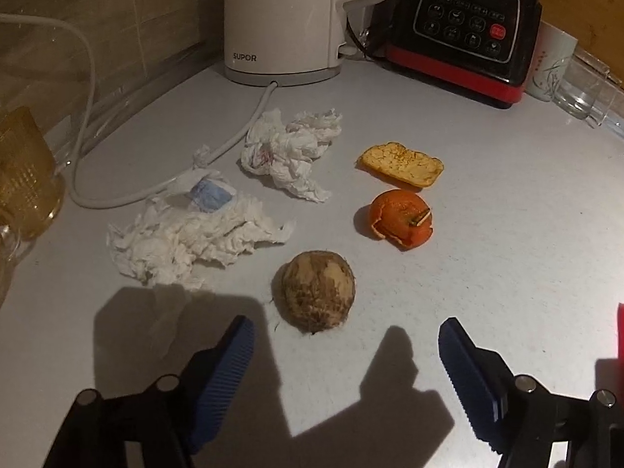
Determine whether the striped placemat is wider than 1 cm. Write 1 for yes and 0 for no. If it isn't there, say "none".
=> none
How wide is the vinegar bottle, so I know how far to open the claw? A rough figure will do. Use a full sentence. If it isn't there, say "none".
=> none
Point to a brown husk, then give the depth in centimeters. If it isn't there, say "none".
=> x=319, y=295, 12 cm
